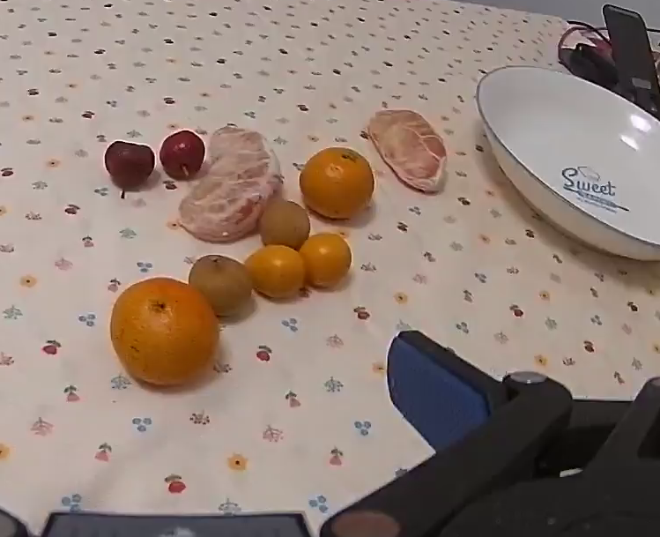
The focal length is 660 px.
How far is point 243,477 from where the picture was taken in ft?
0.766

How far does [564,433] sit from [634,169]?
43.8 cm

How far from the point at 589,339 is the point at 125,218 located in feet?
0.827

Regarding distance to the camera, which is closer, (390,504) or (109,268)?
(390,504)

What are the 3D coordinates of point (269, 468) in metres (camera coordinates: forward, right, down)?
(0.239, -0.020, 0.075)

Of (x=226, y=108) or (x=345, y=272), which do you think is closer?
(x=345, y=272)

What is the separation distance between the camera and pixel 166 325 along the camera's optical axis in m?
0.235

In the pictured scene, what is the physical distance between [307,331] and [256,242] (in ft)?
0.190

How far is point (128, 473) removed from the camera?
0.220 metres

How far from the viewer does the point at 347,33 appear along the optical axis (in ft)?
1.769

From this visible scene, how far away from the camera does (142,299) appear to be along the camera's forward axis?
238 millimetres

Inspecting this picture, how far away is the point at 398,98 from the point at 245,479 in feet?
1.040

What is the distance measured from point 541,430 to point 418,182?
30.8 cm

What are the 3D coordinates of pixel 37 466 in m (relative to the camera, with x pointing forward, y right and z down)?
(0.211, -0.100, 0.074)

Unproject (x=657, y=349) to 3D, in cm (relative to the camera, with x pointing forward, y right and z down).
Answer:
(34.3, 19.1, 5.1)

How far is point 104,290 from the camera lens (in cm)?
27.8

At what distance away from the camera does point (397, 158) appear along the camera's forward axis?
395 mm

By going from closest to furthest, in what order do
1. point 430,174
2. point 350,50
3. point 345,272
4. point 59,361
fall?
point 59,361
point 345,272
point 430,174
point 350,50

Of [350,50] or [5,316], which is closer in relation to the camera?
[5,316]

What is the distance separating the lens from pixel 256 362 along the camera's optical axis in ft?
0.894

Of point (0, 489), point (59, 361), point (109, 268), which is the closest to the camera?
point (0, 489)

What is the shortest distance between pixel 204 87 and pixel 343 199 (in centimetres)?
14.6

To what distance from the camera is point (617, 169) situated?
1.532ft
